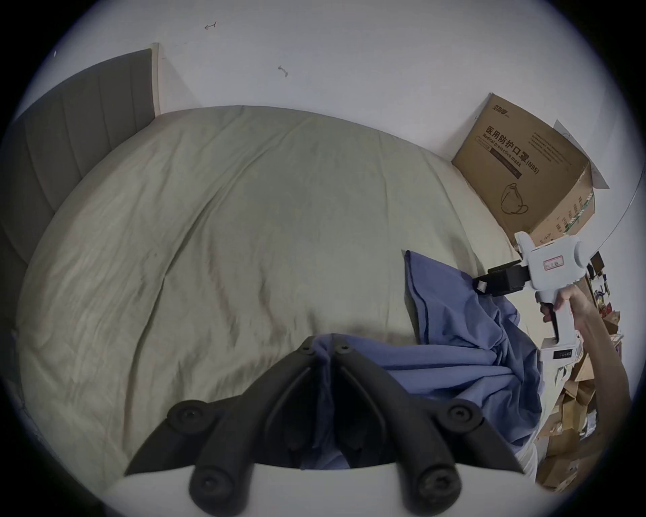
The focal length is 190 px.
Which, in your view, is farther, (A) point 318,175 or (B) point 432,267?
(A) point 318,175

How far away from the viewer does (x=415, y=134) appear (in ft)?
2.359

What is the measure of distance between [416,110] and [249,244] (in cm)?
91.6

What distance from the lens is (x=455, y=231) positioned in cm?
36.4

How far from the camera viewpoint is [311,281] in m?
0.214

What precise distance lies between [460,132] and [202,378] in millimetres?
1232

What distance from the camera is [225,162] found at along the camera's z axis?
0.308 meters

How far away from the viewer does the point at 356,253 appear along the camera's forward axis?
25.3 centimetres

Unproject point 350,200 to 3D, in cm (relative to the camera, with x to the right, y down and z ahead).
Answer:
(4.7, -10.1, 31.6)

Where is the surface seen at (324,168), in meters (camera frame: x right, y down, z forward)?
(0.003, -0.186, 0.362)

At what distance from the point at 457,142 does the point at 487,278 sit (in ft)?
2.942

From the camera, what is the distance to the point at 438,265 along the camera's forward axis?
0.900 ft

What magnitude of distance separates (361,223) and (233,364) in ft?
0.825

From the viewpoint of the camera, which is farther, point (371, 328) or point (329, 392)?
point (371, 328)

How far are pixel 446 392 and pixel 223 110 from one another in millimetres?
934

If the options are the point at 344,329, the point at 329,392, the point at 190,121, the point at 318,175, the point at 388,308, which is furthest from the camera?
the point at 190,121

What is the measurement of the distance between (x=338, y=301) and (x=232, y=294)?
0.114 m

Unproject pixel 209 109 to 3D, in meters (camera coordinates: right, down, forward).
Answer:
(-0.452, -0.594, 0.513)

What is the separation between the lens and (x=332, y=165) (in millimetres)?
377

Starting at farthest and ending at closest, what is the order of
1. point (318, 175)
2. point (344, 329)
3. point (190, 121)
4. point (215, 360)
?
point (190, 121) → point (318, 175) → point (344, 329) → point (215, 360)

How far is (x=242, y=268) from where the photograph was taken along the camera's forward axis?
7.92 inches

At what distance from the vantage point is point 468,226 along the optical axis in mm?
405
